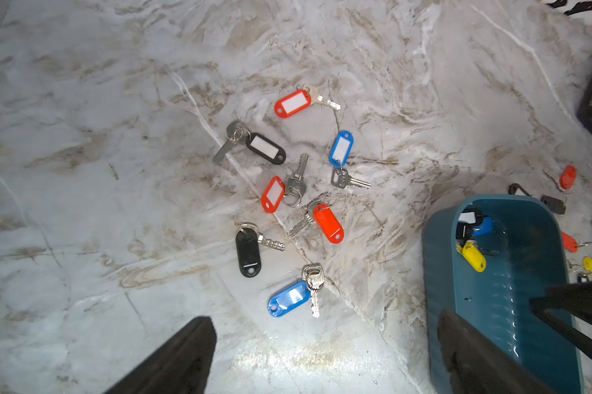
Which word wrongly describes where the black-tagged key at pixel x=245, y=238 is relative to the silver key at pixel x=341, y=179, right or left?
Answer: Right
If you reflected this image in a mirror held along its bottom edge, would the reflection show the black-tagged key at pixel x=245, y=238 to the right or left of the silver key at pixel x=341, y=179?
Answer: Left
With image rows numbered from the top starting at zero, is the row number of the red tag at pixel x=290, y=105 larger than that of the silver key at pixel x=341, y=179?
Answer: No
